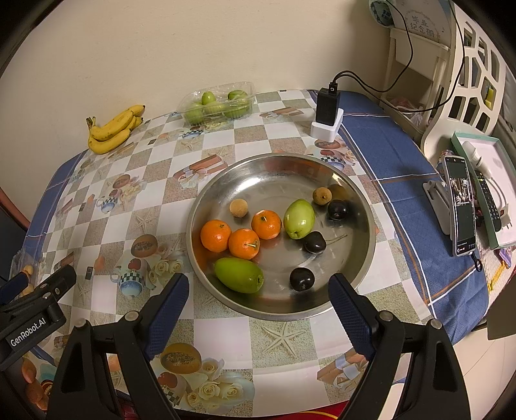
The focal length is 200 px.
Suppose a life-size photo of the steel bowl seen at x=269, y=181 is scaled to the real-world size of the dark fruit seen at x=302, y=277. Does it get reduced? Yes.
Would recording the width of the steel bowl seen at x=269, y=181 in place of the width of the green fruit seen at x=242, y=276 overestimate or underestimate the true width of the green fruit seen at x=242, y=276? Overestimate.
